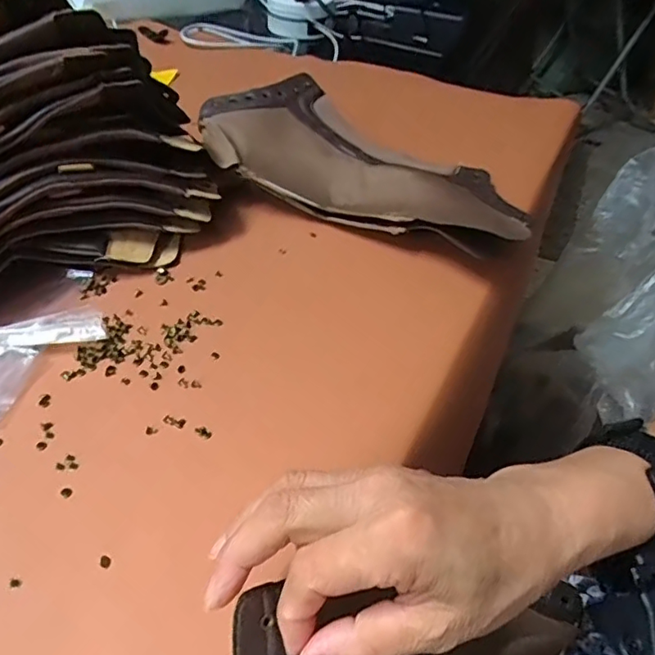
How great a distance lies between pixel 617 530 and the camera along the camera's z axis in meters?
0.229

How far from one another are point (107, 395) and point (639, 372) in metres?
0.589

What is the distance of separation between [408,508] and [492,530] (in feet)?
0.123

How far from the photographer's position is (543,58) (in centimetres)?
149.3

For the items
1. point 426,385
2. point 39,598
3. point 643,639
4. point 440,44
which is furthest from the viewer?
point 440,44

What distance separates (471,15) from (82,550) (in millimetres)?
1179

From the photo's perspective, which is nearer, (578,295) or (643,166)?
(643,166)

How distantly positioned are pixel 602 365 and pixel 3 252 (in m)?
0.645

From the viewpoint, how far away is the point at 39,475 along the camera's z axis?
1.018 ft

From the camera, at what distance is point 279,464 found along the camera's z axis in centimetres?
32.8

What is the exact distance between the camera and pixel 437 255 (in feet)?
1.404

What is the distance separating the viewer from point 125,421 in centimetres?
33.7

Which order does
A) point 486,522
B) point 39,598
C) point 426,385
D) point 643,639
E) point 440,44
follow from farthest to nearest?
point 440,44
point 426,385
point 39,598
point 643,639
point 486,522

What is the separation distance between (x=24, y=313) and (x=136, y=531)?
206 mm

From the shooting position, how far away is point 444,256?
425 millimetres

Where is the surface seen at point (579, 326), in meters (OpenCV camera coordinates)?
(0.403, -0.002, 0.870)

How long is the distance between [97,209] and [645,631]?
42.3 cm

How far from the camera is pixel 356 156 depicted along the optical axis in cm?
49.7

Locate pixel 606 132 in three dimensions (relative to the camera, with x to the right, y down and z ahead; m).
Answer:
(0.809, -0.566, 1.577)

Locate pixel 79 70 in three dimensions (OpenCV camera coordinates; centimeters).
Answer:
(-17.0, -17.6, 37.2)

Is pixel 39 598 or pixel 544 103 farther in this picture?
pixel 544 103

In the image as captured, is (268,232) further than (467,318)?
Yes

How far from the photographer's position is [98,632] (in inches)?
10.63
